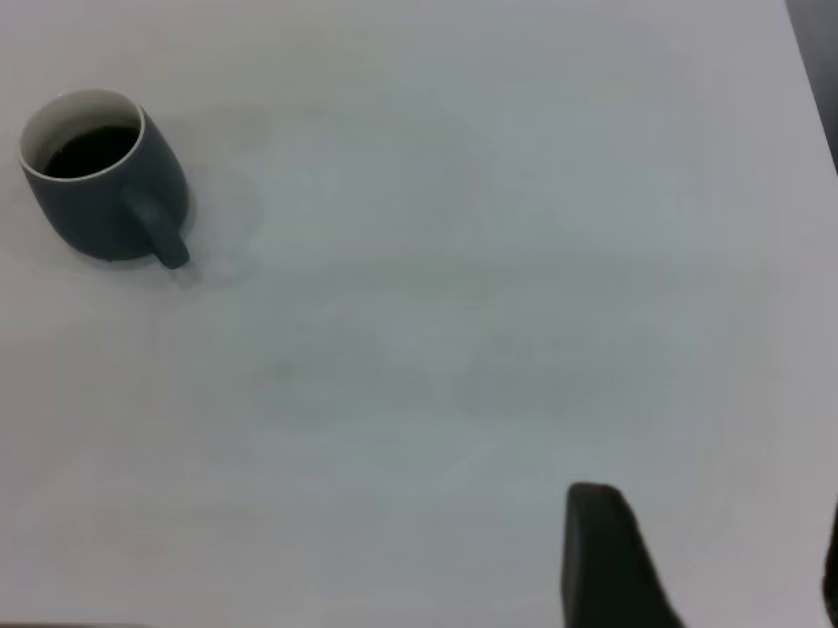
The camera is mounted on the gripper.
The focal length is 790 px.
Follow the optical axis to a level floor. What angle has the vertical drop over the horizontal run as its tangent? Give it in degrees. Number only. 61
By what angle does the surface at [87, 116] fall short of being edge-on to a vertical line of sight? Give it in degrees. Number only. 30
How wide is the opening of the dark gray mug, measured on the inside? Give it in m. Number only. 0.08
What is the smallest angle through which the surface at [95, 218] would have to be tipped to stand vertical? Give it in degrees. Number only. 5
